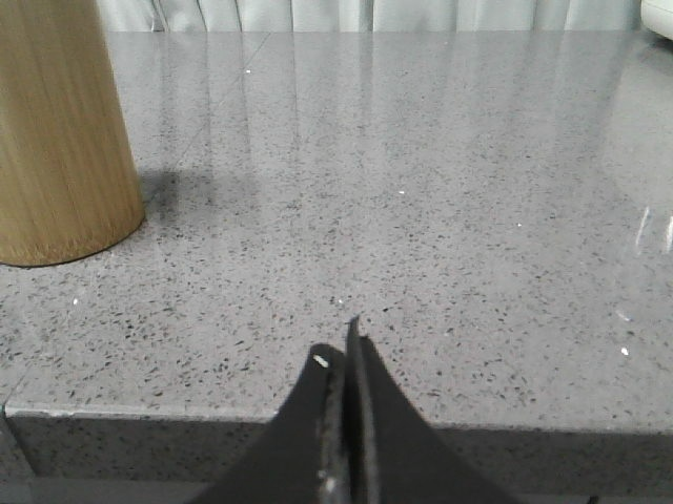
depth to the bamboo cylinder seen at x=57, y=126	9.2 inches
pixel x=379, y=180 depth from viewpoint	12.8 inches
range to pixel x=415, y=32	27.8 inches
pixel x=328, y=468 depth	2.7 inches
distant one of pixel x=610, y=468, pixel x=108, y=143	pixel x=108, y=143
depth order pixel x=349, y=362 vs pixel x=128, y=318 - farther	pixel x=128, y=318
